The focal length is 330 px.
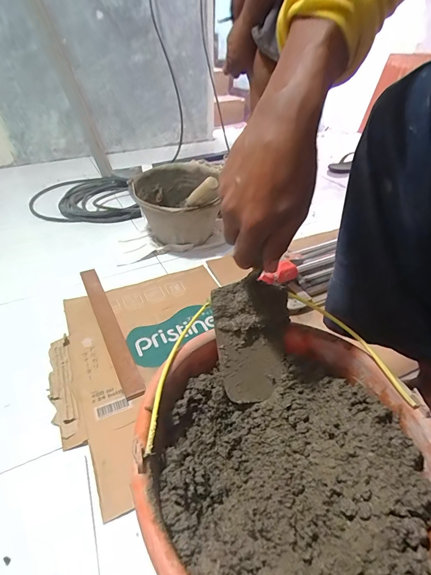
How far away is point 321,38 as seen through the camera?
0.271 m

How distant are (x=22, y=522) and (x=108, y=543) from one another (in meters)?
0.113

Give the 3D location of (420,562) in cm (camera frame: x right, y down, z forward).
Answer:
(15.0, 20.1, 24.6)

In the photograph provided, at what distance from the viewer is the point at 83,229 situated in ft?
3.433

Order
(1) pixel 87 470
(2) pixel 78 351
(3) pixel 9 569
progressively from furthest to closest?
(2) pixel 78 351, (1) pixel 87 470, (3) pixel 9 569

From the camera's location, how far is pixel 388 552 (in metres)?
0.243

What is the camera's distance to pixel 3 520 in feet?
1.360

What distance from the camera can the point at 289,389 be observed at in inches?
15.12

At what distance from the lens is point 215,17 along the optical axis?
1597 mm

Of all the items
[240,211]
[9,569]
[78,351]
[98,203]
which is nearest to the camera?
[240,211]

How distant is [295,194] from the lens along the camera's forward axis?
0.955 ft

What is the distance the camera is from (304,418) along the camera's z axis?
36.0cm

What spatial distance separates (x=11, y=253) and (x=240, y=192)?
2.635ft

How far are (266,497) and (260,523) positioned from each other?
0.027 metres

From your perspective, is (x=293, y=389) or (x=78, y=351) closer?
(x=293, y=389)

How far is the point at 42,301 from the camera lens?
2.580ft

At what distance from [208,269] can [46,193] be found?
0.800m

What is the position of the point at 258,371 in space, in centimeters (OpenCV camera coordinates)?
(5.0, 9.8, 38.8)

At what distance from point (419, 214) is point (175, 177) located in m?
0.764

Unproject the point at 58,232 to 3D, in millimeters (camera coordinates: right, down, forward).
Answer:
(-479, -168, 1021)

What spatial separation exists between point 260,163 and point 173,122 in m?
1.774

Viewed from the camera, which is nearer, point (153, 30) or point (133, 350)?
point (133, 350)

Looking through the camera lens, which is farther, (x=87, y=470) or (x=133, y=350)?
(x=133, y=350)
